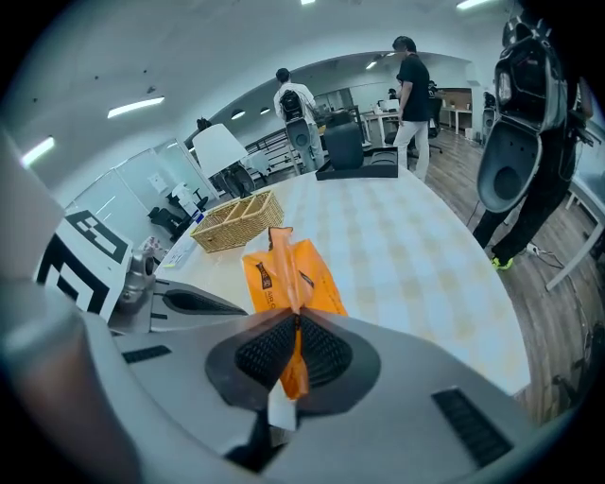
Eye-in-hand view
> What depth would a depth sensor at the camera report for point <414, 307>?
15.5 cm
> Say the depth of point <323, 348>.
7.4 cm
> What's the depth of point <410, 130> in this frame?
104.1 cm
> Need depth of point <294, 274> from the camera.
10.9 cm
> What is the depth value of point <289, 117>?
158.6 cm
> Say how far point <414, 307> is from point <294, 274>.
18.1 cm
